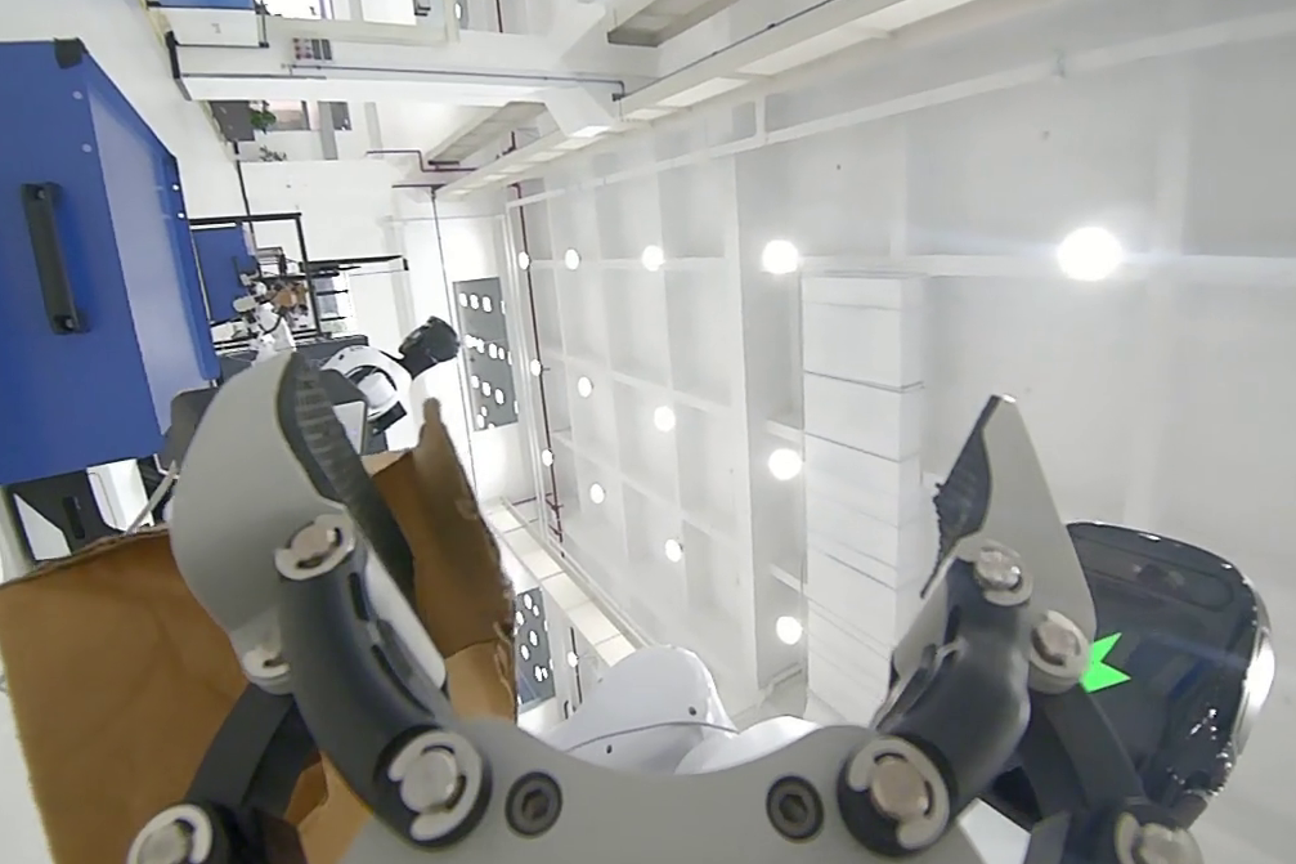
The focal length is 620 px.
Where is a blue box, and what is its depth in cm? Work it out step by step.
Pixel: (49, 397)
Edge pixels: (14, 44), (101, 462)
Span in the image = √((101 - 14)² + (462 - 44)²) = 427 px
True span ≈ 39.3 cm
Depth = focal length · true span / span in the image = 620 · 39.3 / 427 = 57.1 cm
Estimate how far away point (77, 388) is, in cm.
56.0
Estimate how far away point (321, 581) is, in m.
0.074
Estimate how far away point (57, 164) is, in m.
0.534
